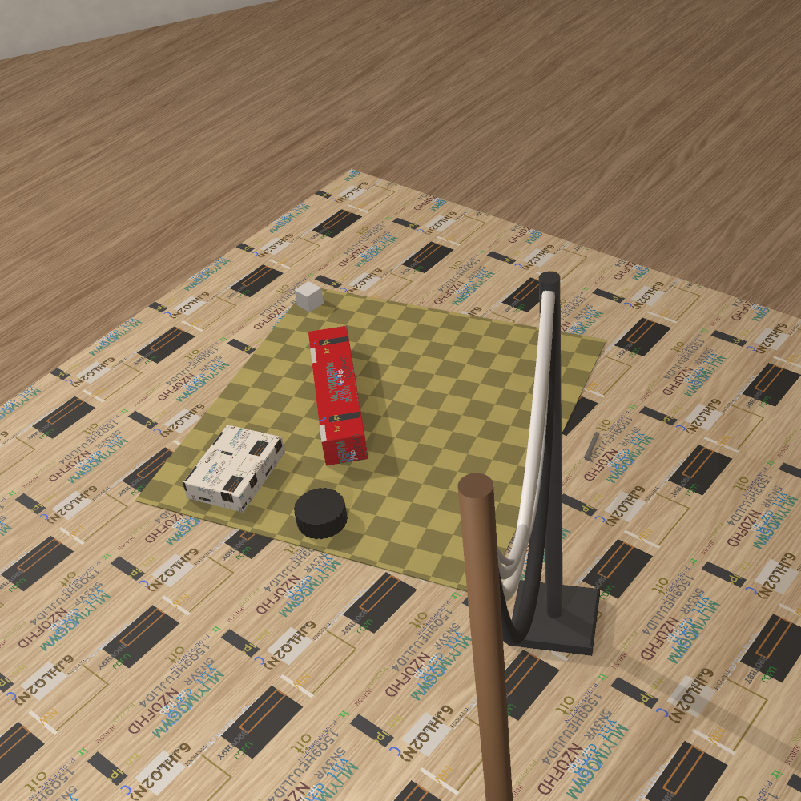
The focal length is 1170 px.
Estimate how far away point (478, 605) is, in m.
0.625
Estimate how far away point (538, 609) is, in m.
1.058
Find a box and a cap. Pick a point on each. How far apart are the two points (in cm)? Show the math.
Box: pixel (337, 396), depth ≈ 127.7 cm
Cap: pixel (320, 513), depth ≈ 116.5 cm
Offset in the image plane ≈ 11.7 cm
Depth offset = 127.7 - 116.5 = 11.2 cm
Total distance = √(offset in the image plane² + depth offset²) = √(11.7² + 11.2²) = 16.2 cm
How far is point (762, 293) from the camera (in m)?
2.487
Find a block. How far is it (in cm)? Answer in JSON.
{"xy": [308, 296], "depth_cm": 145.0}
